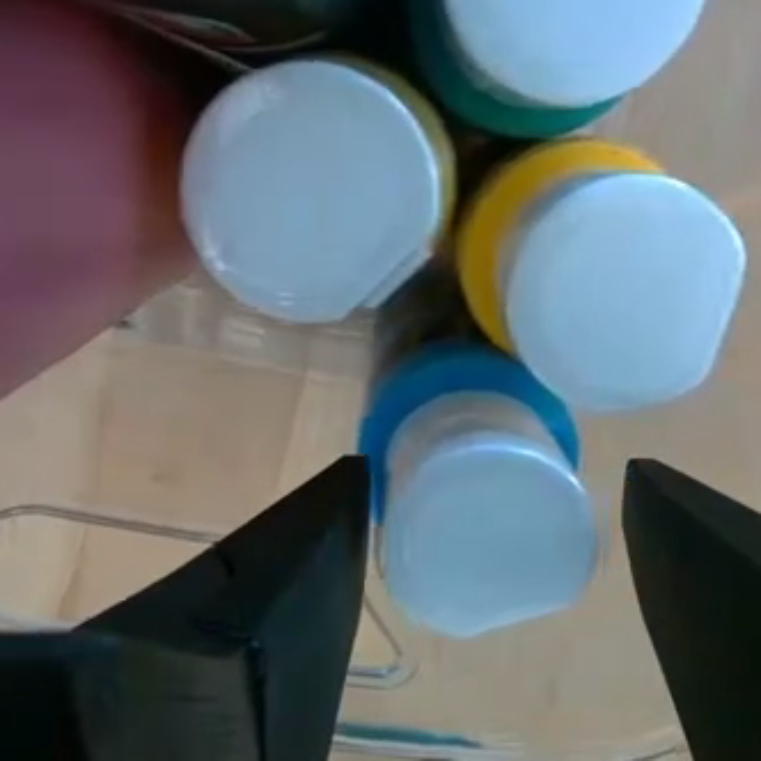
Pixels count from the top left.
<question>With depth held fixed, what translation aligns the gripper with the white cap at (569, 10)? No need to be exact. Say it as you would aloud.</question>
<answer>right zero centimetres; up six centimetres</answer>
